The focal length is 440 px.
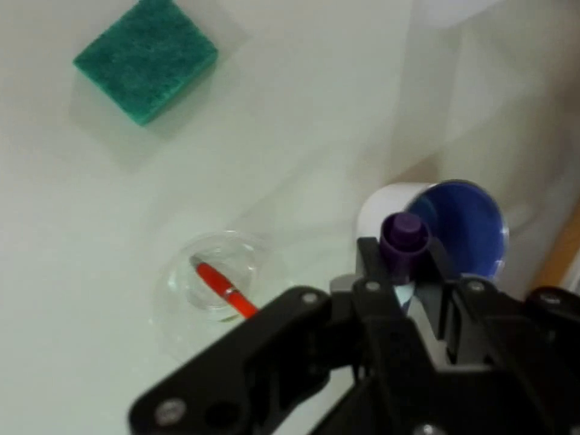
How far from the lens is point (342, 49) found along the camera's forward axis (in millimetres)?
378

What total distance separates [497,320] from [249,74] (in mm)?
308

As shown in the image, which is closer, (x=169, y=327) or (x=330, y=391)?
(x=169, y=327)

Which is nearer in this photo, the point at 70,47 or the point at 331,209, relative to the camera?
the point at 70,47

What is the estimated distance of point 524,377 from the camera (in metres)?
0.081

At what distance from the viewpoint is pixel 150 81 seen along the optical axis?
325 mm

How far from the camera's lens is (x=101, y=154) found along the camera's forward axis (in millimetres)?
342

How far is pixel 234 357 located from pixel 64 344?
0.306m

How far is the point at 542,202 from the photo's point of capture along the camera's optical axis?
0.448m

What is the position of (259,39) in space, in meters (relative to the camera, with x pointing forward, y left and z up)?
(0.361, 0.024, 0.144)

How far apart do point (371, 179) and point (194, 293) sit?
0.182 meters

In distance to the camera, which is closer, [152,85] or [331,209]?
[152,85]

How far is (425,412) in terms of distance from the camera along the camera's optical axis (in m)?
0.072

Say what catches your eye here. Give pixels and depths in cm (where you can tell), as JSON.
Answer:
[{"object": "mug", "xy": [467, 224], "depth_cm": 36.9}, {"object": "clear cup", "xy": [222, 244]}, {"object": "dark purple cap", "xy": [405, 241], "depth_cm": 15.0}, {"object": "red pen", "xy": [225, 289], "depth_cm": 32.5}]

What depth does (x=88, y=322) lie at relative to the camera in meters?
0.352

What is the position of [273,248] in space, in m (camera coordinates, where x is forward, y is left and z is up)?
(0.382, 0.013, -0.027)

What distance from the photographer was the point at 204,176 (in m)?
0.362

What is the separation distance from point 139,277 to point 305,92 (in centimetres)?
20.2
